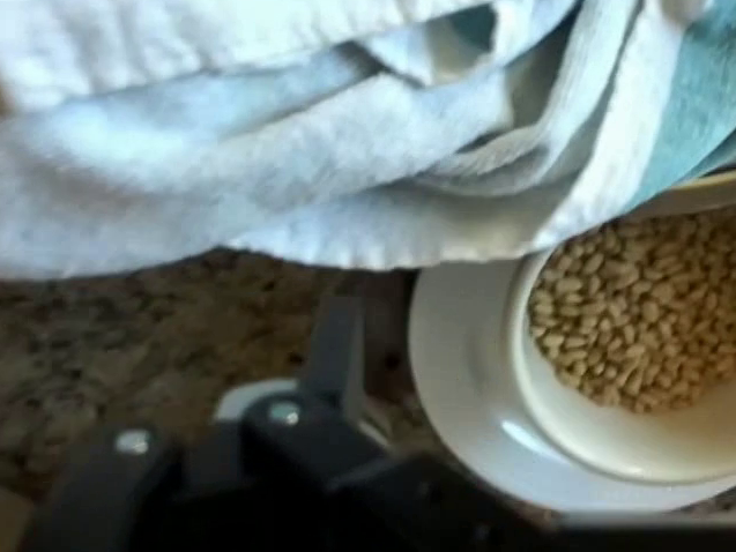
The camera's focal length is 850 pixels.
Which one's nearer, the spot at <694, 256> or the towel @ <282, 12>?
The towel @ <282, 12>.

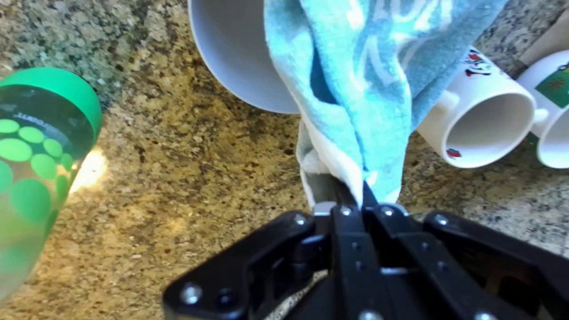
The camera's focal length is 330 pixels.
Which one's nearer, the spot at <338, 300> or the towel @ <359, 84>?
The spot at <338, 300>.

